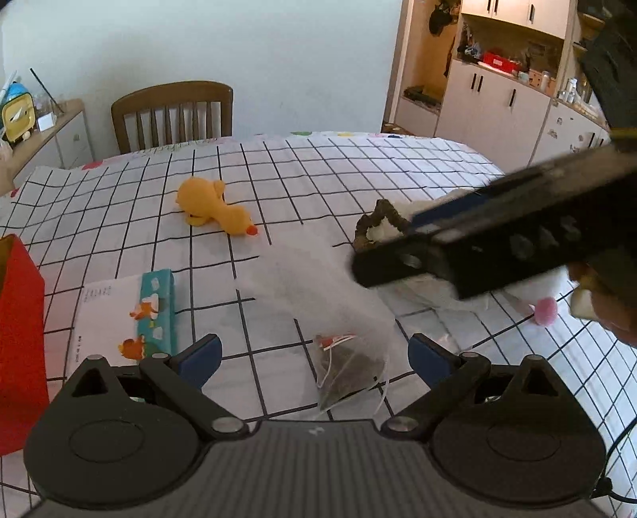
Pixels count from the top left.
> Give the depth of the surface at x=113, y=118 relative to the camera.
77.5 cm or so.
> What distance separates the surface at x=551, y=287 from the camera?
Depth: 21.7 cm.
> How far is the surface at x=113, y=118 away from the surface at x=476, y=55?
I'd say 258.5 cm.
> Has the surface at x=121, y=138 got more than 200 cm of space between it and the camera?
No
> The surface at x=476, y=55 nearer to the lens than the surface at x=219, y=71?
No
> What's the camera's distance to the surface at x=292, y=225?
Estimated at 30.9 cm.
